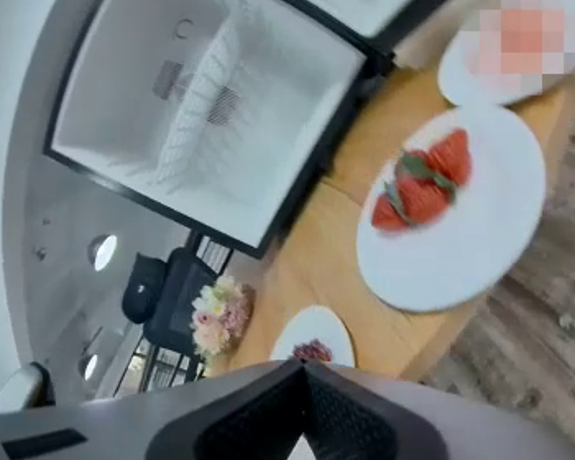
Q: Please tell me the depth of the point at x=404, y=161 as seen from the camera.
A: 6in
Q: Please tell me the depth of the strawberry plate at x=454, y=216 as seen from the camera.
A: 5in
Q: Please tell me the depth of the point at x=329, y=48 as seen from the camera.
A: 15in
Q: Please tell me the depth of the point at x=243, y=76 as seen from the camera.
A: 21in
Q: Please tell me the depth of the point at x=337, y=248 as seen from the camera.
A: 11in
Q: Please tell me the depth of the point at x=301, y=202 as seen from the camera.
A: 19in
